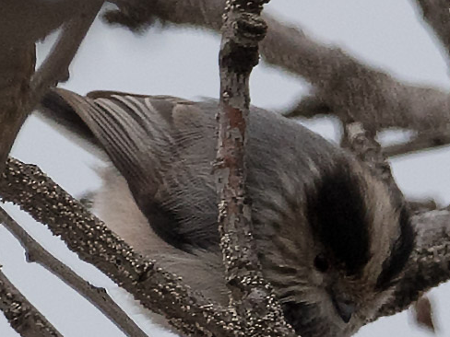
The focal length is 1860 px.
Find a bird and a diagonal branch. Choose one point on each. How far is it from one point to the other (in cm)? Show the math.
Bird: at (286, 192), depth ~ 39.1 cm
Diagonal branch: at (168, 292), depth ~ 29.2 cm
Offset across the image ~ 2.6 cm
Depth offset = 39.1 - 29.2 = 9.9 cm
Total distance = sqrt(offset across the image**2 + depth offset**2) = sqrt(2.6**2 + 9.9**2) = 10.2 cm
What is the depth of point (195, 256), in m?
0.394
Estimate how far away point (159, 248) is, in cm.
40.5
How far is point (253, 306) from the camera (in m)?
0.305
